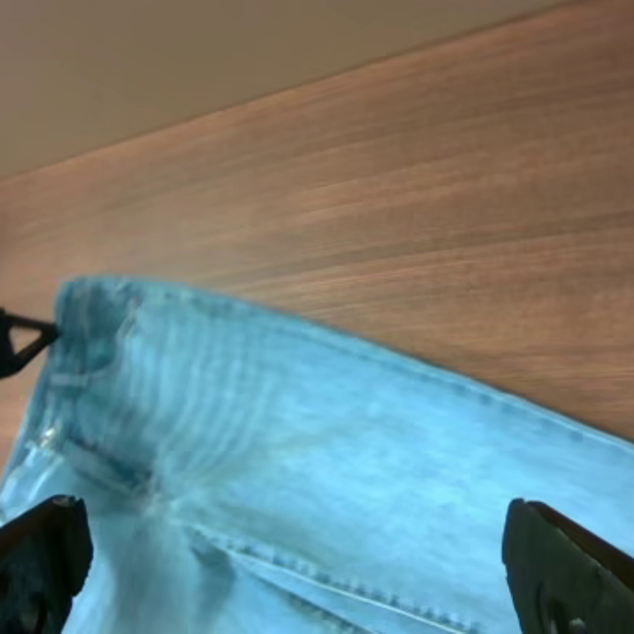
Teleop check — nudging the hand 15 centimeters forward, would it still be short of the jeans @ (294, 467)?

yep

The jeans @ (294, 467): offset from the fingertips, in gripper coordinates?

left 0.3 centimeters, down 24.9 centimeters and forward 31.8 centimeters

